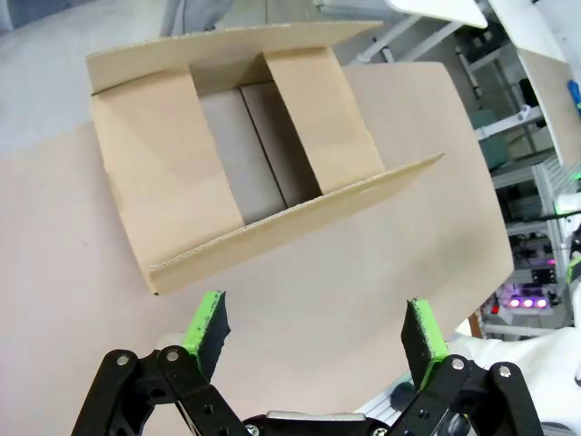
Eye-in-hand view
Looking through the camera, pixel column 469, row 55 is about 214cm away.
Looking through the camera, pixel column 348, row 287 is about 58cm away.
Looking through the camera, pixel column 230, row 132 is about 51cm away.
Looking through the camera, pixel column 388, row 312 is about 63cm away.
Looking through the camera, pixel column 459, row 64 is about 230cm away.
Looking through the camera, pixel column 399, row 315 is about 64cm away.
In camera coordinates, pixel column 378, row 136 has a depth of 68cm.
